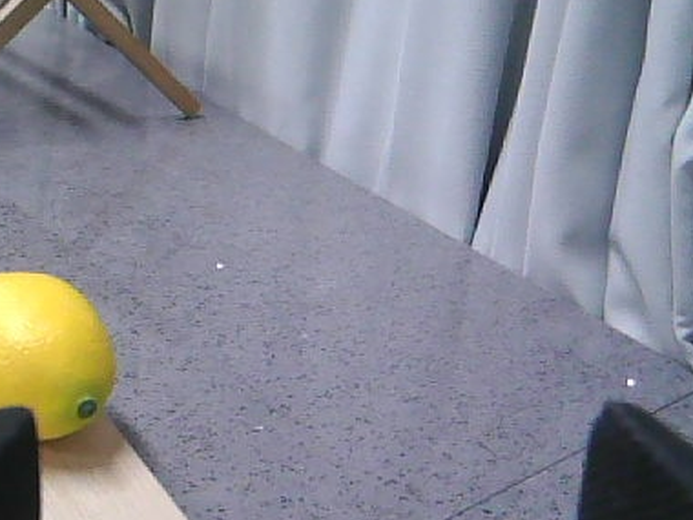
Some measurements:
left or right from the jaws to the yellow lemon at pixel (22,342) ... left
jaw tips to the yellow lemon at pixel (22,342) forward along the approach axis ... 21.8 cm
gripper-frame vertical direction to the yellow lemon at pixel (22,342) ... down
